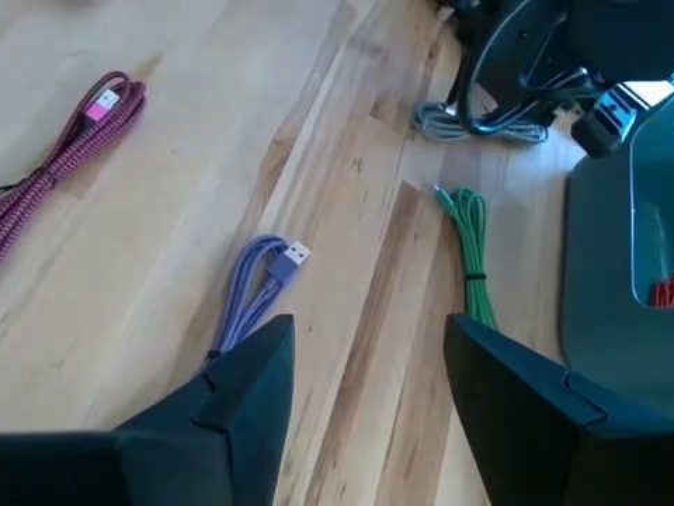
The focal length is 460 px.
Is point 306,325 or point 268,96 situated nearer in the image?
point 306,325

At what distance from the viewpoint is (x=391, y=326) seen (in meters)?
0.315

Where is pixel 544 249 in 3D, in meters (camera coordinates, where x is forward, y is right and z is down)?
(0.414, 0.188, -0.003)

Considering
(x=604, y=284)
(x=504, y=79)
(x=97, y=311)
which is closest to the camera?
(x=97, y=311)

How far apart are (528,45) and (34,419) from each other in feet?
1.095

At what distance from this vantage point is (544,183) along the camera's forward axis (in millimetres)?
444

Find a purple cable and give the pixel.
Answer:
(254, 288)

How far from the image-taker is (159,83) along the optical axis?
292 mm

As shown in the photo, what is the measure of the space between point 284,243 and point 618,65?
0.210 meters

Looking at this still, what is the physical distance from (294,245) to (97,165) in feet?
0.402

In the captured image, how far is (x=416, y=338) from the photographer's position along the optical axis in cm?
32.2

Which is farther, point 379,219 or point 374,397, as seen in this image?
point 379,219

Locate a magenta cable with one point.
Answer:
(9,197)

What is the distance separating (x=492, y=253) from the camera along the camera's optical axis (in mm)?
383

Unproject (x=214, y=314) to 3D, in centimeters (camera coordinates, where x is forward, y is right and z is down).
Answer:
(26.3, -7.1, 3.6)

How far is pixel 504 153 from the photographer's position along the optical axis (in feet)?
1.413

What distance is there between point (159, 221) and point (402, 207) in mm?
179

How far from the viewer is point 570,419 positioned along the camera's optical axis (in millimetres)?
61

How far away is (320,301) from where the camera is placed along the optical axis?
0.297 m
